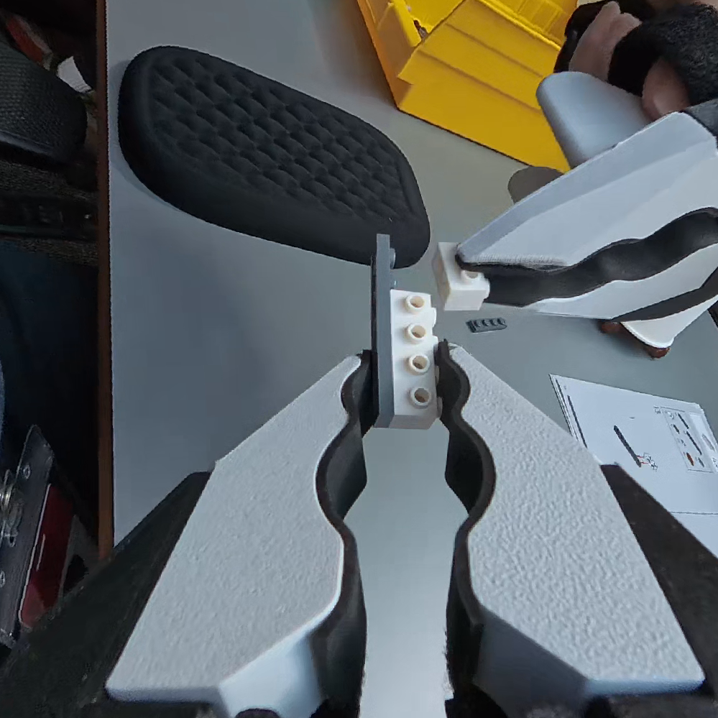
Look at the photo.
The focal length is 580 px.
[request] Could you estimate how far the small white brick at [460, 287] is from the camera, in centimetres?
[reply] 14.3
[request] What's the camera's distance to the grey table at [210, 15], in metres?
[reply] 0.430
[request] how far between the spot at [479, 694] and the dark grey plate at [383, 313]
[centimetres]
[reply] 17.6
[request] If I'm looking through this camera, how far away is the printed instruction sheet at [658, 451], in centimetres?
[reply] 39.2
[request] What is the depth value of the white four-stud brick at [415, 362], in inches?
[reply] 5.1
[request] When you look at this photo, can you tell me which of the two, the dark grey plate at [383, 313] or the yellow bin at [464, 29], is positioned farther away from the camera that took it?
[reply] yellow bin
